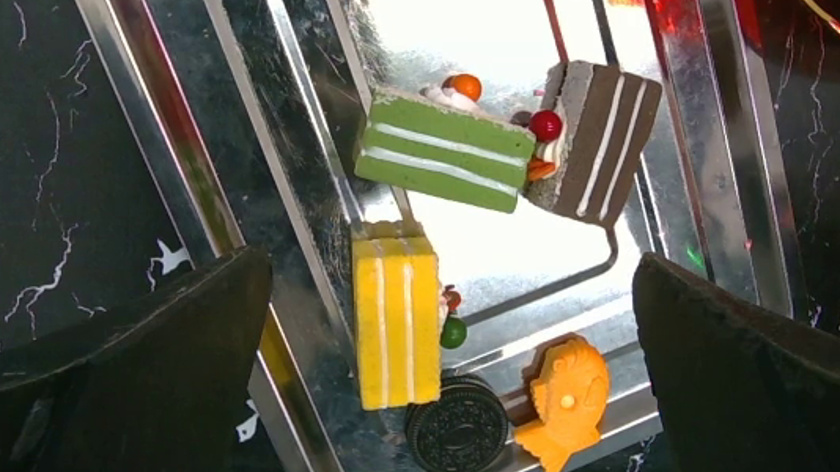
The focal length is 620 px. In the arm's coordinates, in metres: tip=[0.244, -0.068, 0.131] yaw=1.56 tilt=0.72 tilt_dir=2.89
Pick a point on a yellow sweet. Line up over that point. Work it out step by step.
Yellow sweet: at (395, 265)
Spot straight below the gripper: (403, 191)
Gap right in the picture ≈ -0.004 m
Gap up in the picture ≈ -0.028 m
Picture right, in the arm's axes = (cos(yaw), sin(yaw)) = (cos(1.56), sin(1.56)) = (0.011, 1.000)
Picture up, in the arm's axes = (-sin(yaw), cos(yaw)) = (-1.000, 0.011)
Move = gap right × picture right + gap up × picture up = -0.004 × (0.011, 1.000) + (-0.028) × (-1.000, 0.011) = (0.028, -0.004) m
Goal = tip + move = (0.244, -0.068) + (0.028, -0.004) = (0.272, -0.072) m
Distance to move = √(0.028² + (-0.004)²) = 0.028 m
Lined up before moving (within 0.02 m)? 0.028 ≥ 0.02, so no
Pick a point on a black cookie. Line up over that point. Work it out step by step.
Black cookie: at (455, 433)
Spot straight below the gripper: (403, 191)
Gap right in the picture ≈ 0.024 m
Gap up in the picture ≈ -0.115 m
Picture right, in the arm's axes = (cos(yaw), sin(yaw)) = (cos(1.56), sin(1.56)) = (0.011, 1.000)
Picture up, in the arm's axes = (-sin(yaw), cos(yaw)) = (-1.000, 0.011)
Move = gap right × picture right + gap up × picture up = 0.024 × (0.011, 1.000) + (-0.115) × (-1.000, 0.011) = (0.115, 0.023) m
Goal = tip + move = (0.244, -0.068) + (0.115, 0.023) = (0.359, -0.045) m
Distance to move = √(0.115² + 0.023²) = 0.117 m
Lined up before moving (within 0.02 m)? 0.117 ≥ 0.02, so no
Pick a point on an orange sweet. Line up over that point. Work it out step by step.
Orange sweet: at (570, 390)
Spot straight below the gripper: (403, 191)
Gap right in the picture ≈ 0.077 m
Gap up in the picture ≈ -0.097 m
Picture right, in the arm's axes = (cos(yaw), sin(yaw)) = (cos(1.56), sin(1.56)) = (0.011, 1.000)
Picture up, in the arm's axes = (-sin(yaw), cos(yaw)) = (-1.000, 0.011)
Move = gap right × picture right + gap up × picture up = 0.077 × (0.011, 1.000) + (-0.097) × (-1.000, 0.011) = (0.098, 0.076) m
Goal = tip + move = (0.244, -0.068) + (0.098, 0.076) = (0.342, 0.008) m
Distance to move = √(0.098² + 0.076²) = 0.124 m
Lined up before moving (within 0.02 m)? 0.124 ≥ 0.02, so no
